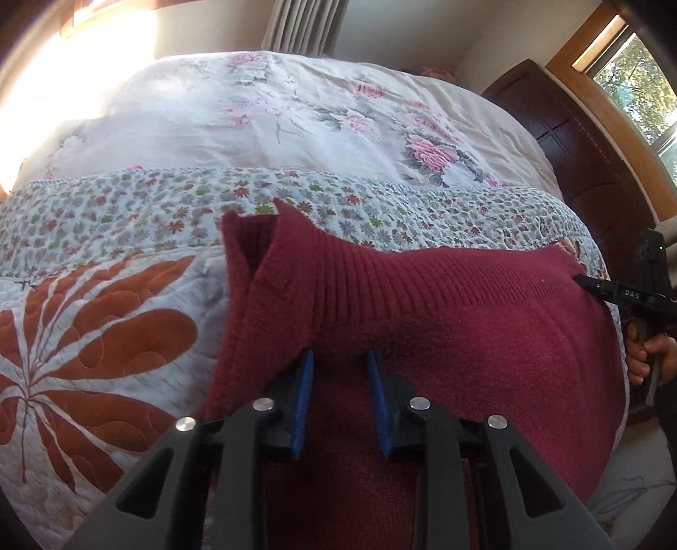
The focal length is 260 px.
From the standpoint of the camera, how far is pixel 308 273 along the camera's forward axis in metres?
0.13

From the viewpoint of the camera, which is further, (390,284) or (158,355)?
(390,284)

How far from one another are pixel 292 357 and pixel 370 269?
0.07 meters

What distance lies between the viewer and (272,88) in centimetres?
55.4

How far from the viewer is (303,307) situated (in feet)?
0.39

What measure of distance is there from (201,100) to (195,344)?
678 millimetres

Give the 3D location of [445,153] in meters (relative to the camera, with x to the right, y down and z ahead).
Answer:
(0.277, -0.320, 0.586)

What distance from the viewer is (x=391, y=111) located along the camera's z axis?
63.4 cm

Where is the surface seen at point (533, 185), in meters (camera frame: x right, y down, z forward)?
(0.643, -0.305, 0.648)

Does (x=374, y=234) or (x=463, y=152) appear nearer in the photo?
(x=374, y=234)

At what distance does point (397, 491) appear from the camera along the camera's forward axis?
0.07 metres

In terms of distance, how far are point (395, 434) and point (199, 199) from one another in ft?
0.69

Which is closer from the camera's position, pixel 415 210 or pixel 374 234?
pixel 374 234

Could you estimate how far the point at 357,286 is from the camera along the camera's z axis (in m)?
0.14

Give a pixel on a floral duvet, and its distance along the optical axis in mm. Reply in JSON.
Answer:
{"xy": [295, 113], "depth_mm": 525}

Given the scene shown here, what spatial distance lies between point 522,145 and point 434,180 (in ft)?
1.95

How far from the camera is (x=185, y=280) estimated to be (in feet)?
0.40

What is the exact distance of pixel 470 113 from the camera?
0.74 meters

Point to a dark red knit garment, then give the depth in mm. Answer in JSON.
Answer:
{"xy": [445, 321], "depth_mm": 135}

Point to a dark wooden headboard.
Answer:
(593,168)

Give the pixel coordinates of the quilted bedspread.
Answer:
(97, 321)
